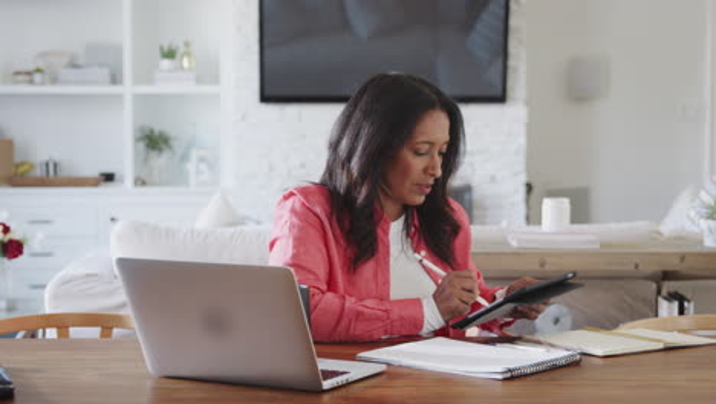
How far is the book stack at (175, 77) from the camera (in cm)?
589.5
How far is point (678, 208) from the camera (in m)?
4.11
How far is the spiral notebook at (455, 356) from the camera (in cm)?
154.5
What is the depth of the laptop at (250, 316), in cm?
137.0
